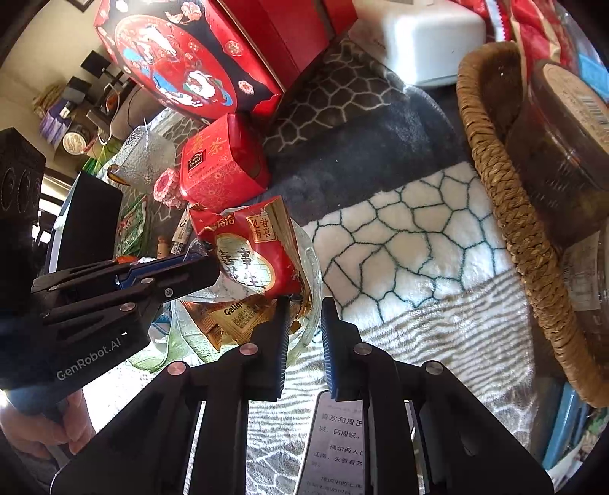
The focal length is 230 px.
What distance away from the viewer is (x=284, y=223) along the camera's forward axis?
9.9cm

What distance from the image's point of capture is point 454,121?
0.165 m

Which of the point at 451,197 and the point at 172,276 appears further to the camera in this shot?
the point at 451,197

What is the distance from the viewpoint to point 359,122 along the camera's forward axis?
0.205 metres

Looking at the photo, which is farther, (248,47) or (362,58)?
(362,58)

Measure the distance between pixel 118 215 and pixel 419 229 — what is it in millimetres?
509

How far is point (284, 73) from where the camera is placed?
0.140 metres

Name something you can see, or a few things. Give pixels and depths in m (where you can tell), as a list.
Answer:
- phone (339,446): 0.123 m
- glass bowl (314,267)
- wicker basket (506,190)
- red peanut snack bag (255,251): 0.106 m

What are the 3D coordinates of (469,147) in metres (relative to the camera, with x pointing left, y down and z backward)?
(-0.146, -0.086, -0.155)

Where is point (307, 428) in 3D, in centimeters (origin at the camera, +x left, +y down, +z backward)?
(-0.4, 14.4, -14.4)

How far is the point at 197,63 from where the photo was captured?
0.446 ft

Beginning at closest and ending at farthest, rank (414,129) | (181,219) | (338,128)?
(414,129) → (338,128) → (181,219)

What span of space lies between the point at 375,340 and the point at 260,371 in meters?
0.105

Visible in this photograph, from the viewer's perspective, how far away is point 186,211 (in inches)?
9.87

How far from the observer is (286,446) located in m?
0.144

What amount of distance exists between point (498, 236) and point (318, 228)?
144 mm

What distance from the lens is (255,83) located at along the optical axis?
0.471ft

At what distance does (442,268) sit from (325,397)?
12.3 cm
